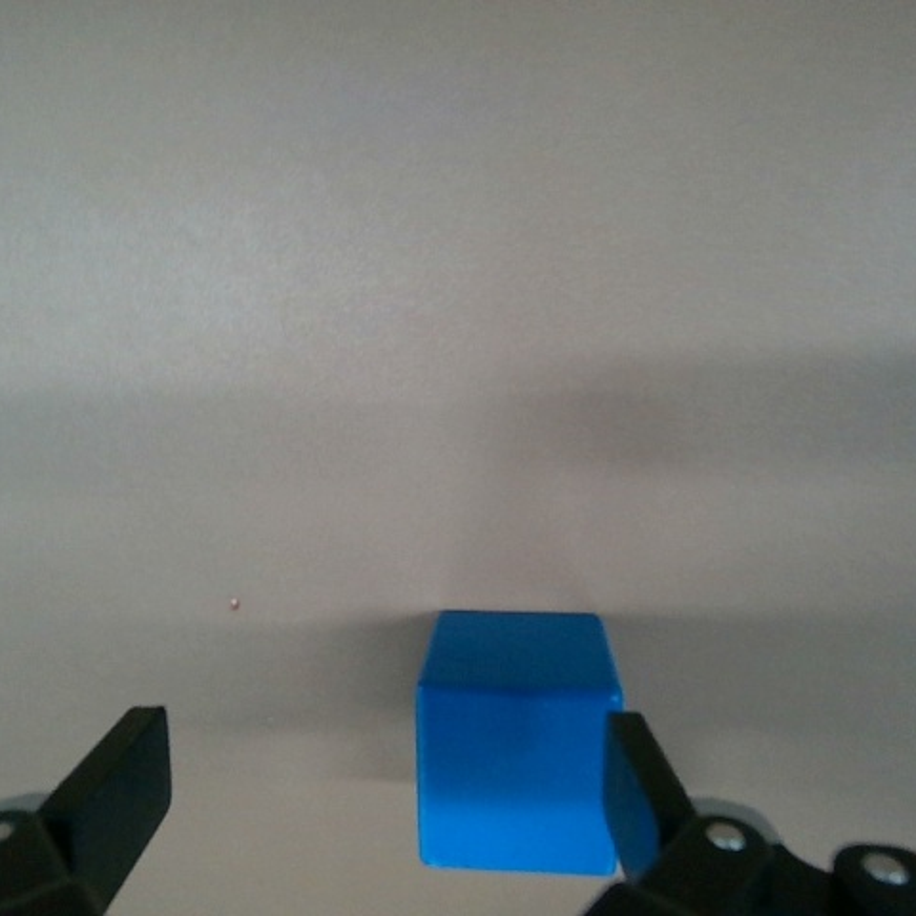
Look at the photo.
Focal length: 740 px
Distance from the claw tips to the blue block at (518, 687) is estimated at 30 mm.
